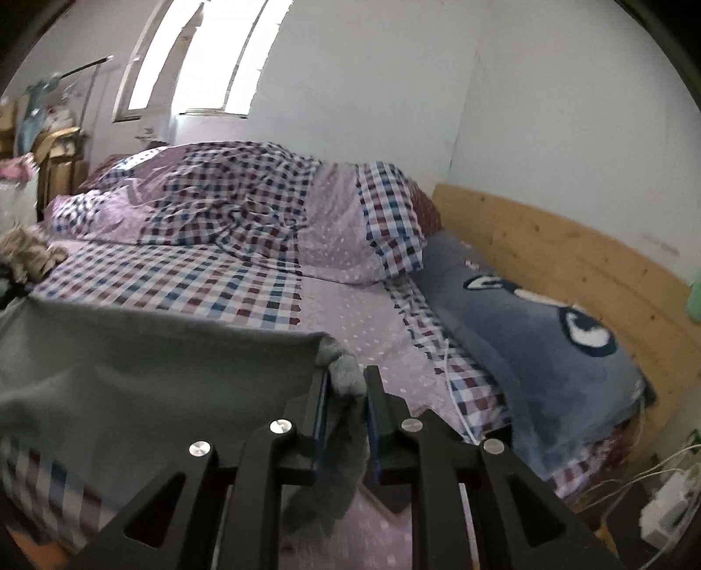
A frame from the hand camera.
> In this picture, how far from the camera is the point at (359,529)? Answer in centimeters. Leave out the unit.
18.6
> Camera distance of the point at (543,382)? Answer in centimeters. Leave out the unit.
29.1
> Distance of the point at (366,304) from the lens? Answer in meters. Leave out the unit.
0.655
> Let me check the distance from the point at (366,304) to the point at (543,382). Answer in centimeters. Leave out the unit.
44.2
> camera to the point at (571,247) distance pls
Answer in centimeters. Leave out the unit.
55.8
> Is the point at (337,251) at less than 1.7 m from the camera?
yes
